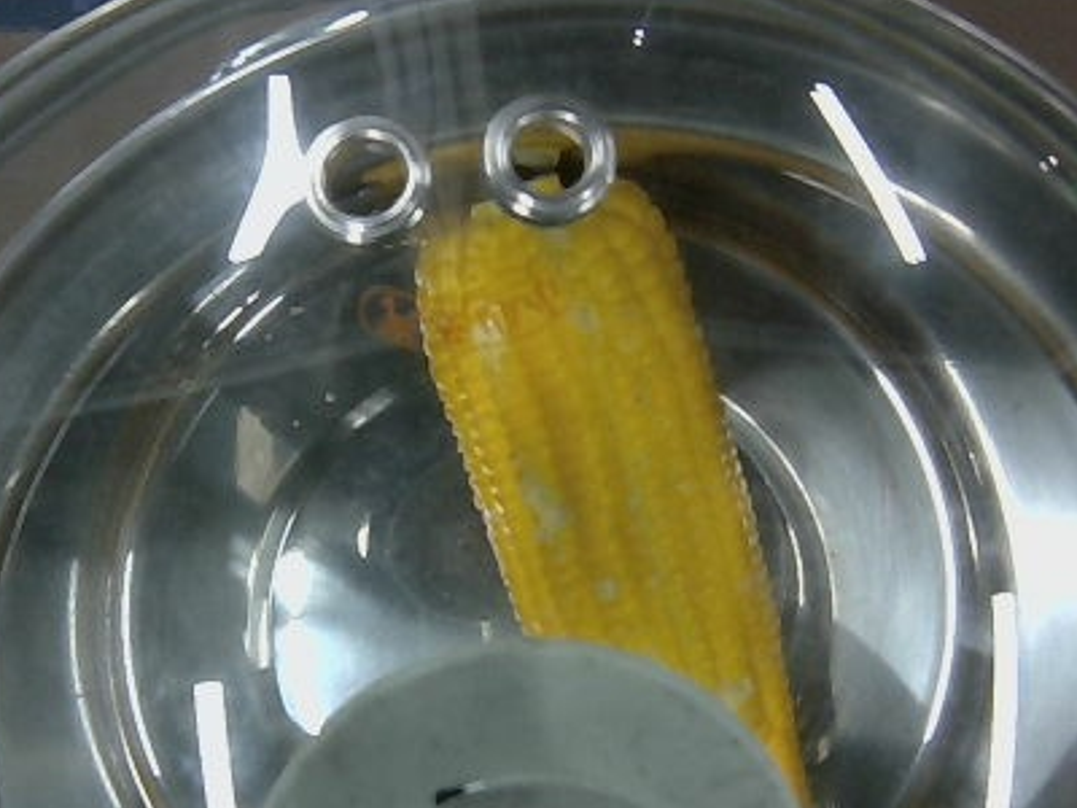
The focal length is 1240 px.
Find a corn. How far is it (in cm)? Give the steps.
Position in the image: (564, 351)
Edges: (493, 546), (741, 475)
Apparent size = sqrt((741 - 493)^2 + (546 - 475)^2) = 258 px
Actual size: about 5.0 cm
Distance from the camera = focal length * actual size / apparent size = 1240 * 5.0 / 258 = 24.0 cm
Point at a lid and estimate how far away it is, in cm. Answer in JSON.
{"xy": [1037, 381], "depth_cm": 21.7}
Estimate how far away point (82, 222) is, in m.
0.202
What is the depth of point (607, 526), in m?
0.231
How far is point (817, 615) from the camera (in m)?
0.271
